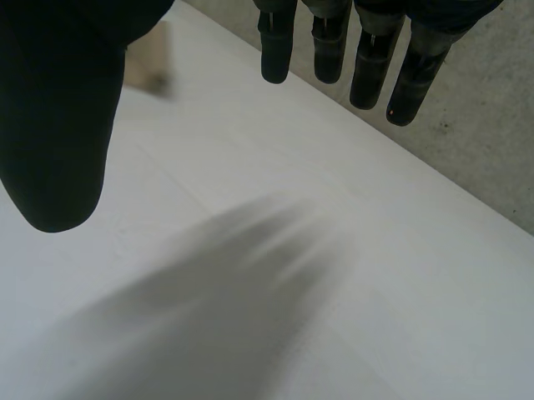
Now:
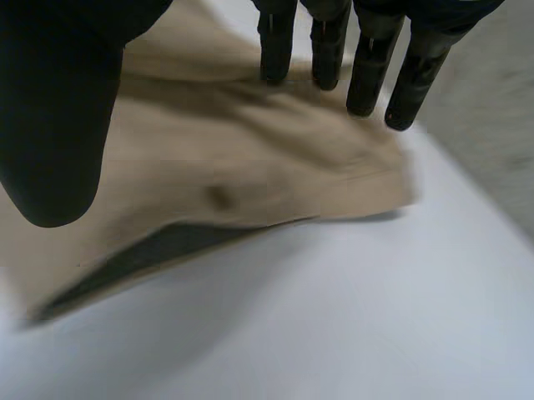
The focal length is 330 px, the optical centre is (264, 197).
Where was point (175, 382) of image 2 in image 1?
[210, 290]
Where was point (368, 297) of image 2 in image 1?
[349, 230]
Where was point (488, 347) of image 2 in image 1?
[455, 261]
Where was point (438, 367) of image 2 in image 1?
[419, 274]
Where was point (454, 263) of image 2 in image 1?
[413, 207]
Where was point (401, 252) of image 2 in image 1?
[368, 200]
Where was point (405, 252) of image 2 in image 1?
[370, 200]
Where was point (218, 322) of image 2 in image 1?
[232, 250]
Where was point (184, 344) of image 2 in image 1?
[209, 265]
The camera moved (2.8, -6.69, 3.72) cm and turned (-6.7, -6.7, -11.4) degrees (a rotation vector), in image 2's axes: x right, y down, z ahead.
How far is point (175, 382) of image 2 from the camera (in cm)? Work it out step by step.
Same point in image 1: (210, 290)
Lens distortion: small
With the camera's turn undone = (210, 290) rotated by (6.7, 6.7, 11.4) degrees = (237, 240)
Parallax in y = 240 - 382 = -142 px
Pixels from centre = 240 - 197 = 43 px
Depth = (focal length · move down - pixels from centre · move ahead) / parallax = (330 · (-6.69) - 43 · 3.72) / (-142) = (-2207.7 - 159.96) / (-142) = -2367.66 / (-142) = 16.7 cm
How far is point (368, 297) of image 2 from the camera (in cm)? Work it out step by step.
Same point in image 1: (349, 230)
Lens distortion: small
With the camera's turn undone = (349, 230) rotated by (6.7, 6.7, 11.4) degrees = (386, 213)
Parallax in y = 213 - 297 = -84 px
Pixels from centre = 213 - 197 = 16 px
Depth = (focal length · move down - pixels from centre · move ahead) / parallax = (330 · (-6.69) - 16 · 3.72) / (-84) = (-2207.7 - 59.52) / (-84) = -2267.22 / (-84) = 27.0 cm
